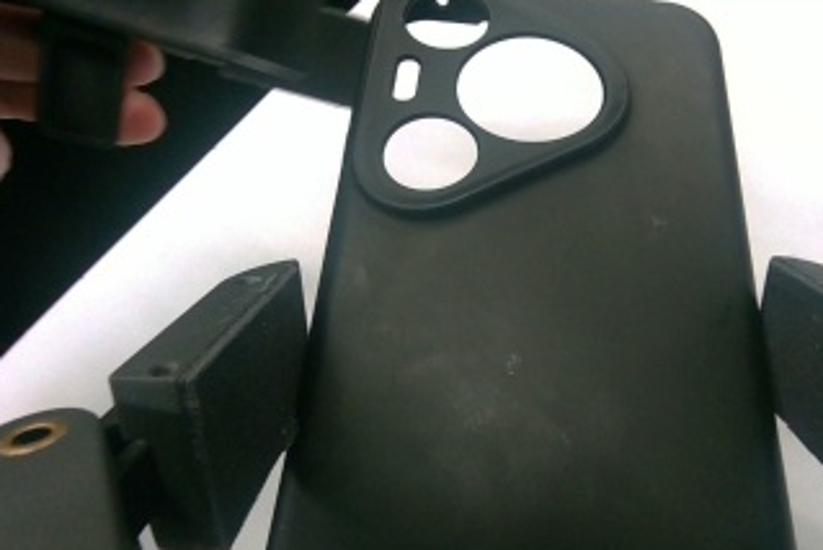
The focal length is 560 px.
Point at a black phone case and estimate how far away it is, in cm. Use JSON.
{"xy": [532, 468], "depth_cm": 7.4}
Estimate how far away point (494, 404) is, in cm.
7.8
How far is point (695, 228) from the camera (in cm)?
9.1
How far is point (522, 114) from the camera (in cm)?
27.5
